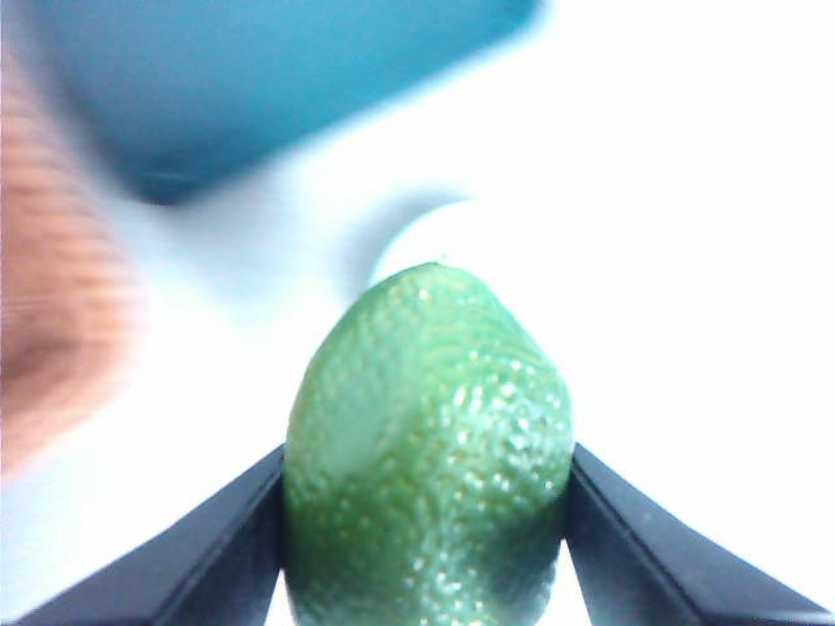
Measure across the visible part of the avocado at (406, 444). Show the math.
Physical size ≈ 4.9 cm
Opposite edges: (285, 444), (573, 444)
Apparent size = 573 - 285 = 288 px
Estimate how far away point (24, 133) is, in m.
0.215
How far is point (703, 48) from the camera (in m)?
0.409
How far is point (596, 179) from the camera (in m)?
0.369
